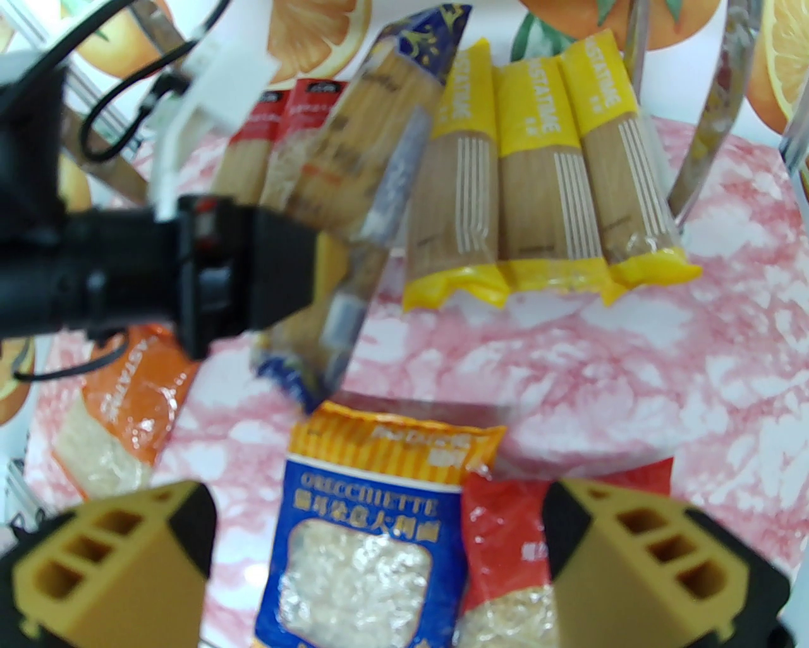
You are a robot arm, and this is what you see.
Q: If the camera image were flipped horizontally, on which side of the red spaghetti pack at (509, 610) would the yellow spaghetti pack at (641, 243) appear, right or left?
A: left
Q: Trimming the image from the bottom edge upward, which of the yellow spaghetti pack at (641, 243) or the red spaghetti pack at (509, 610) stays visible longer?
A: the yellow spaghetti pack
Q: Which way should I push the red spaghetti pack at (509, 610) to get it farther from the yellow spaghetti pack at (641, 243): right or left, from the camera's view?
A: left
